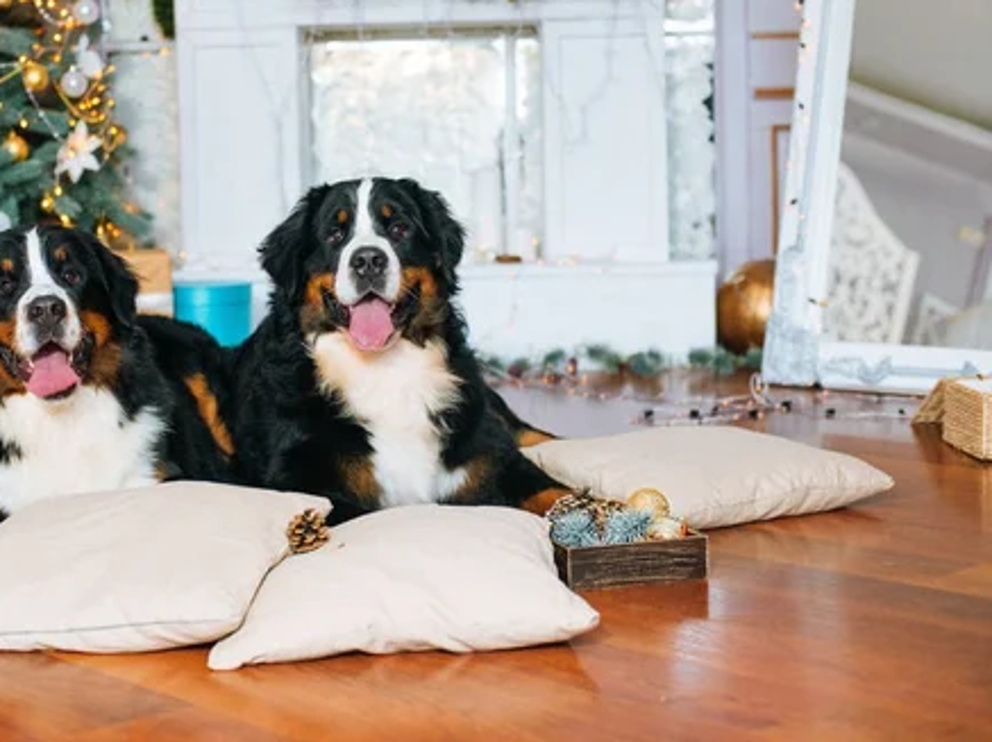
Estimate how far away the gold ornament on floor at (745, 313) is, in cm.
660.2
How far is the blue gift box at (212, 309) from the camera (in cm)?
642.2
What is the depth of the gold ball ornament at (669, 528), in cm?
319.9
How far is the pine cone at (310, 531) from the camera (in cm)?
299.8
